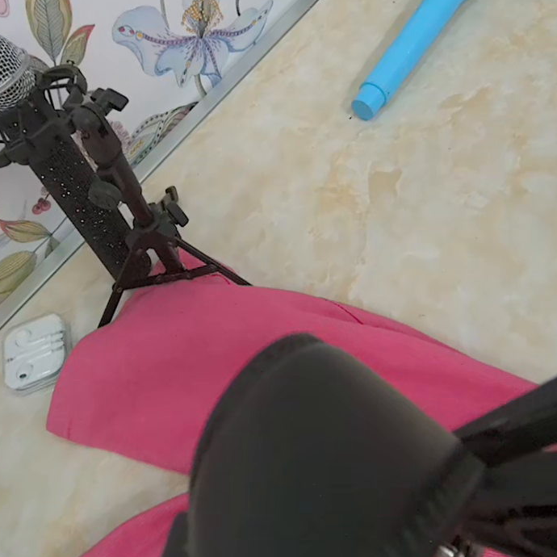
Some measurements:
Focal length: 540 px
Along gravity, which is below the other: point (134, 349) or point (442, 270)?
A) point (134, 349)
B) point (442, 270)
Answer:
B
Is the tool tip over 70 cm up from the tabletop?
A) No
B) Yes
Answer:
A
